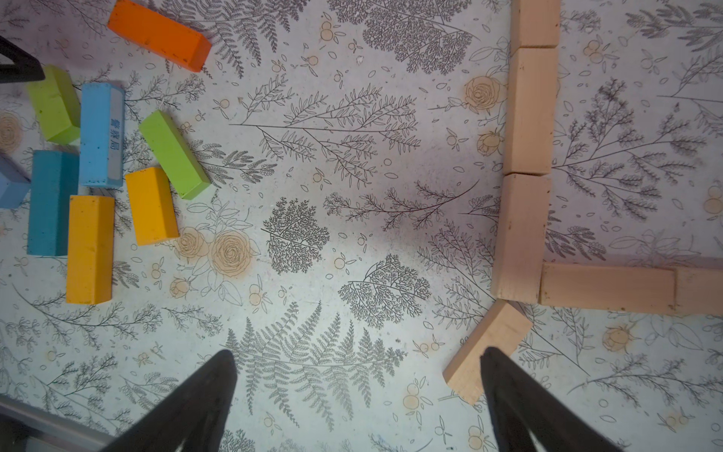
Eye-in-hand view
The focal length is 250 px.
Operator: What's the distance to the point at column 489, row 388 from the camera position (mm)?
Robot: 91
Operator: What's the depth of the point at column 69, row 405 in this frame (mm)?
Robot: 241
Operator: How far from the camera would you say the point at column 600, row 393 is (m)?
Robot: 0.199
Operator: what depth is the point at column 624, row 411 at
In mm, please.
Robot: 197
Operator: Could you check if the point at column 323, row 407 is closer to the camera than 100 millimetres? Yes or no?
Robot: no
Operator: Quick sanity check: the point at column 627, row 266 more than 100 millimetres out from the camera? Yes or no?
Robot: yes
